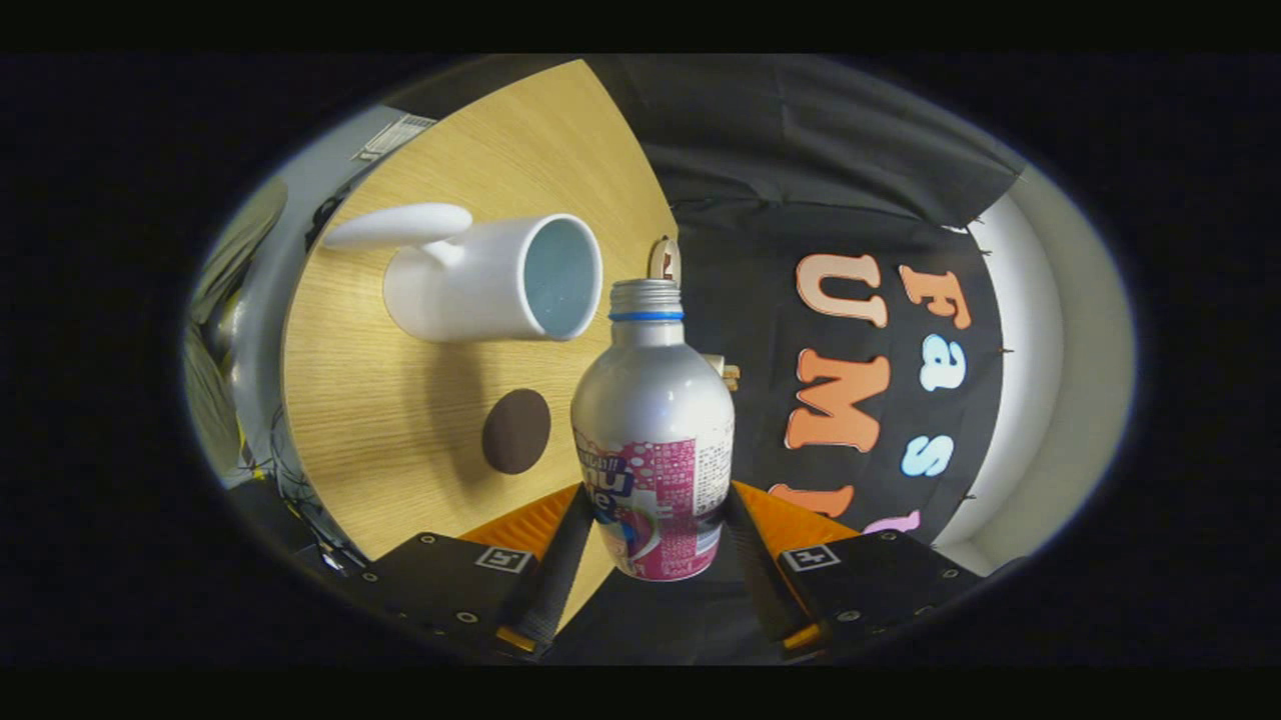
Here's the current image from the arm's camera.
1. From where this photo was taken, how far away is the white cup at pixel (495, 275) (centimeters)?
I'd say 12.3 centimeters.
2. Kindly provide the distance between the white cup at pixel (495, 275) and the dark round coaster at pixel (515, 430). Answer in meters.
It's about 0.191 meters.
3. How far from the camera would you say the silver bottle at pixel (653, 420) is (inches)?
The depth is 4.2 inches.
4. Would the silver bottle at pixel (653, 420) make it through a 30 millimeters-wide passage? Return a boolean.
False
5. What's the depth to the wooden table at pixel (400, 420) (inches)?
I'd say 5.6 inches.
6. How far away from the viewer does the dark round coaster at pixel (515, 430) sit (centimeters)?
26.8 centimeters.
